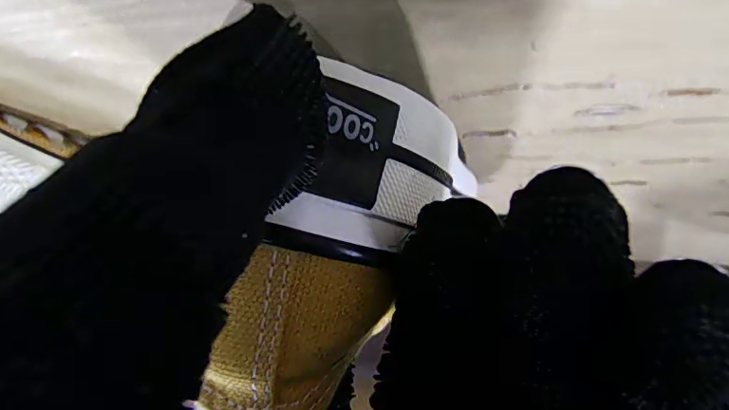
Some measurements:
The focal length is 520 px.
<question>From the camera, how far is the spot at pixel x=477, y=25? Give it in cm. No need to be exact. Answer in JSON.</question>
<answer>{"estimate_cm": 13}</answer>
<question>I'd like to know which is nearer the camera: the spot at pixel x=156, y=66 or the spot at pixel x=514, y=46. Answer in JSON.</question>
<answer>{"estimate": "spot at pixel x=514, y=46"}</answer>
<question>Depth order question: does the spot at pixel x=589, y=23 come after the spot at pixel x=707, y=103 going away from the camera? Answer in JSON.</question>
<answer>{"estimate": false}</answer>
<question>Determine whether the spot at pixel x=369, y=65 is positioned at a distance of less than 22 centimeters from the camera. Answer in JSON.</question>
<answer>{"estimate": true}</answer>
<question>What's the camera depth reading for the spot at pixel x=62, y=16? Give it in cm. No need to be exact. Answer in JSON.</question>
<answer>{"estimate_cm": 15}</answer>
